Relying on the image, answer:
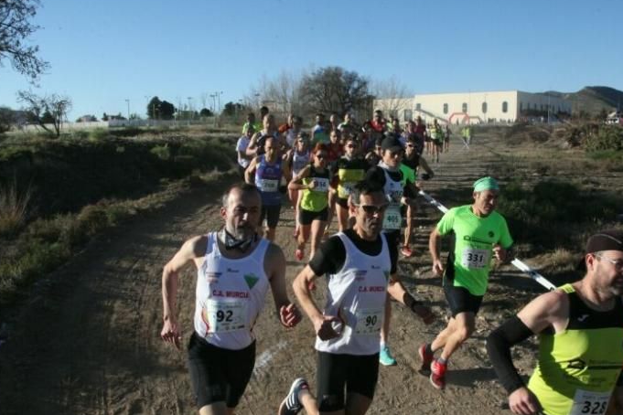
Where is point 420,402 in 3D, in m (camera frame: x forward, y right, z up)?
(5.15, 0.99, -1.77)

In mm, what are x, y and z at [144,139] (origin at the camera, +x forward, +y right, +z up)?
(25337, -7295, 2971)

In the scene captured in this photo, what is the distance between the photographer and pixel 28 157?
17.9 m

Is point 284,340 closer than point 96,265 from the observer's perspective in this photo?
Yes

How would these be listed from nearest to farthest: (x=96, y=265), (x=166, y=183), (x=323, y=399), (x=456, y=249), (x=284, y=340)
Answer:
(x=323, y=399)
(x=456, y=249)
(x=284, y=340)
(x=96, y=265)
(x=166, y=183)

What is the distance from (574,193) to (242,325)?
12878 millimetres

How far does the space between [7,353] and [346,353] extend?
4.12 m

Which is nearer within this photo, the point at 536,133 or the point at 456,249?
the point at 456,249

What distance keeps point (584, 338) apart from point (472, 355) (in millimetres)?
3245

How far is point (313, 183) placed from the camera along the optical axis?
27.1 ft

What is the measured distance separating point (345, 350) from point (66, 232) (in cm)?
815

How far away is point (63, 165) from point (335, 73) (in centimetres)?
4368

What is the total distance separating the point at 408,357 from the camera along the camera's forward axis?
6.09 metres

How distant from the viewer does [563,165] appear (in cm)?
2534

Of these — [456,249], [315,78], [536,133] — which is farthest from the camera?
[315,78]

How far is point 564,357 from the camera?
3027 mm

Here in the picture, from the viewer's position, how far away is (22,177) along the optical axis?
649 inches

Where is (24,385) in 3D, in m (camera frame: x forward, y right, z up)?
(5.49, -2.72, -1.69)

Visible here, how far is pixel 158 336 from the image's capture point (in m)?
6.68

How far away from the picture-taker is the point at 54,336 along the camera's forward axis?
6567mm

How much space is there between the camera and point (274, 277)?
388cm

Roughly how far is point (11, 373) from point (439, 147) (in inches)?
1095
